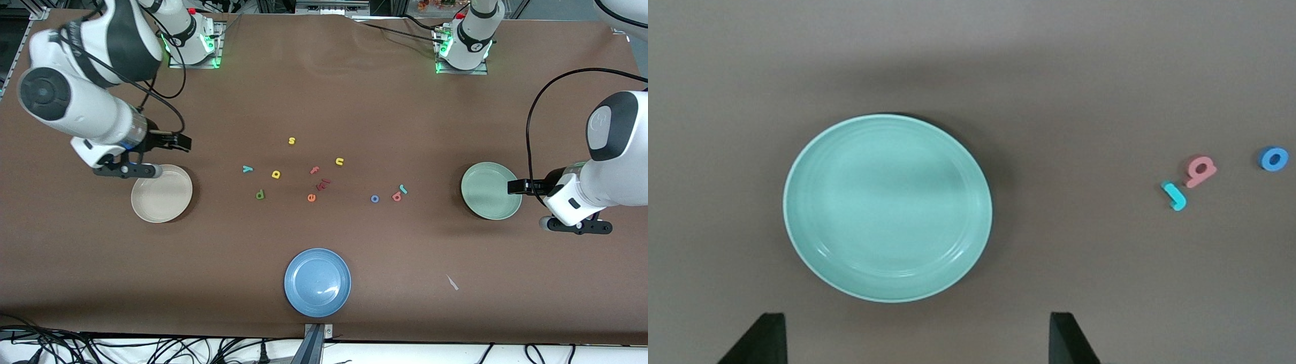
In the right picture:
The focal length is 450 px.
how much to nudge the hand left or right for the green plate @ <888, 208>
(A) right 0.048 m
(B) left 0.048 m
(B)
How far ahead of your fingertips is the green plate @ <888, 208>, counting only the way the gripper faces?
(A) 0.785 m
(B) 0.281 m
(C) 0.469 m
(B)
